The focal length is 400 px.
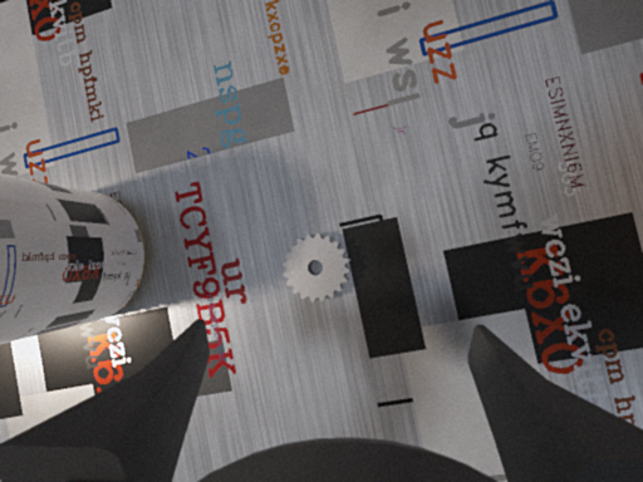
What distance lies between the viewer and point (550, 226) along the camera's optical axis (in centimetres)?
19.3

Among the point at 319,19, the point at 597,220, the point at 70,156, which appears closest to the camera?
the point at 597,220

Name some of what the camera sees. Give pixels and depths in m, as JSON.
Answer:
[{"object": "gear", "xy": [304, 273], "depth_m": 0.204}]

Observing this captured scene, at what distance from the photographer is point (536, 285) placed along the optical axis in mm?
193

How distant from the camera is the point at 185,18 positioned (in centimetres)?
22.7

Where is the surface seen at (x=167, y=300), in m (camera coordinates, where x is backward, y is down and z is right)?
(-0.226, 0.033, -0.086)

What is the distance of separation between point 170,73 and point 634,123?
9.35 inches

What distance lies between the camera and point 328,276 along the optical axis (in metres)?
0.202

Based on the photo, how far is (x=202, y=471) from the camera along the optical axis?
0.220m

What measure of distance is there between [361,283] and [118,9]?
210 millimetres

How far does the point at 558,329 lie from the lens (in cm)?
19.1

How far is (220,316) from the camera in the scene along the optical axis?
0.723 ft

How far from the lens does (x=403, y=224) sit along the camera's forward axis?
0.204m

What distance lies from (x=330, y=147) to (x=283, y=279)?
7.4cm

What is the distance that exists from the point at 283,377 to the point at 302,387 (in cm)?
1.1

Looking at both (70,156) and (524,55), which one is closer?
(524,55)

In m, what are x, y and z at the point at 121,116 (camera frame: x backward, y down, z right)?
(-0.233, -0.072, -0.115)

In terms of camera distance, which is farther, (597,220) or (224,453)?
(224,453)
